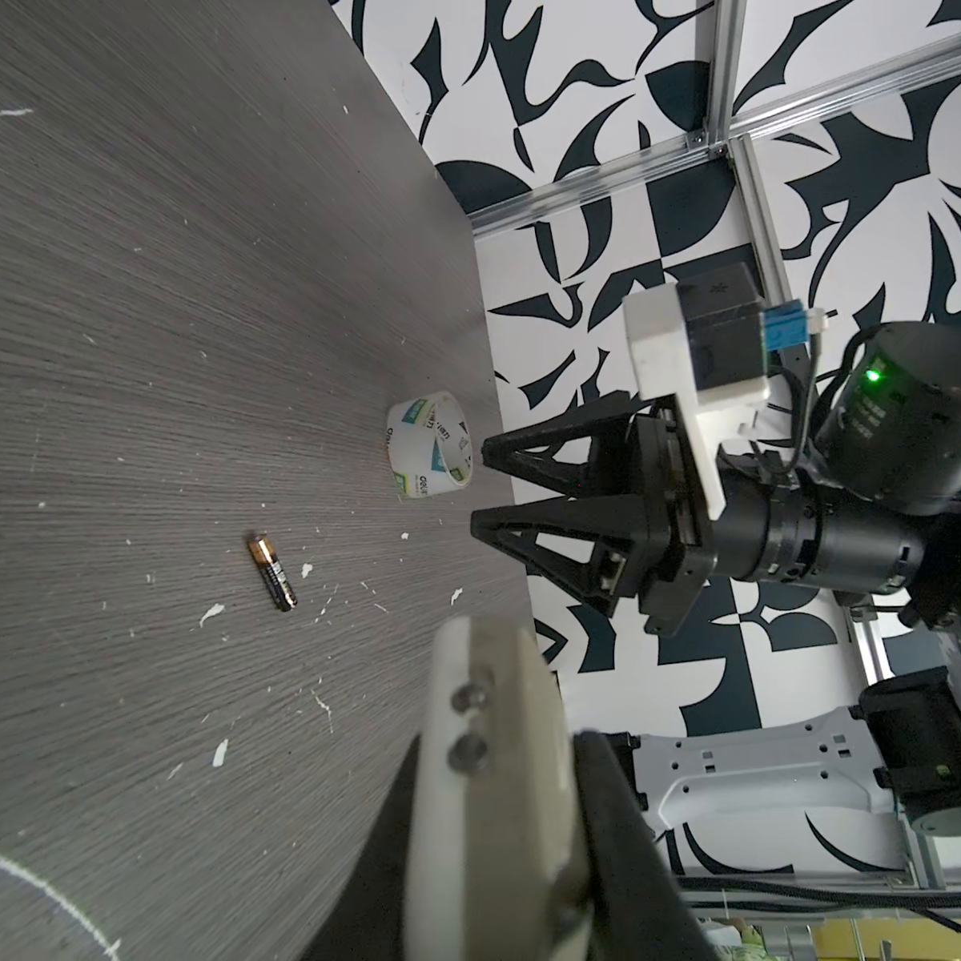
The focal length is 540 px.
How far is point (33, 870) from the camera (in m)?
0.178
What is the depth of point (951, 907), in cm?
65.2
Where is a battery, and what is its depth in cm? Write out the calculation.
Position in the image: (262, 548)
Opposite edges: (254, 534), (289, 610)
Apparent span = √((289 - 254)² + (610 - 534)²) = 84 px
Actual span ≈ 4.5 cm
Depth = focal length · actual span / apparent span = 540 · 4.5 / 84 = 28.9 cm
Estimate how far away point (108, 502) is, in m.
0.224
